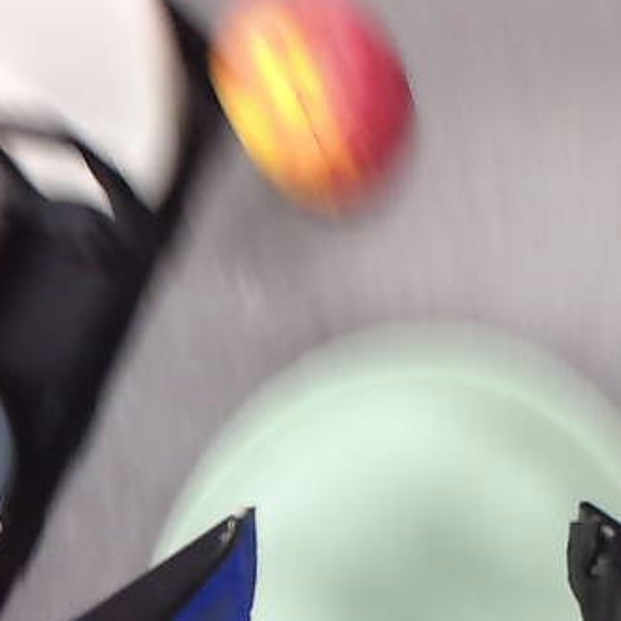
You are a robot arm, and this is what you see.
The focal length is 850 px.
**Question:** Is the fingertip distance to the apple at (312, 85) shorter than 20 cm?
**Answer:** No

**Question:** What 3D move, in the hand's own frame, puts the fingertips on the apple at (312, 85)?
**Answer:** Go 40 mm left, 56 mm up and 232 mm forward.

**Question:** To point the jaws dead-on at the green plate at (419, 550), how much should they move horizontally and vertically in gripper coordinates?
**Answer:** It's 1 mm right and 103 mm down.

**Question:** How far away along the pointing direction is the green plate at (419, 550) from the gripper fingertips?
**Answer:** 155 mm in the pointing direction.

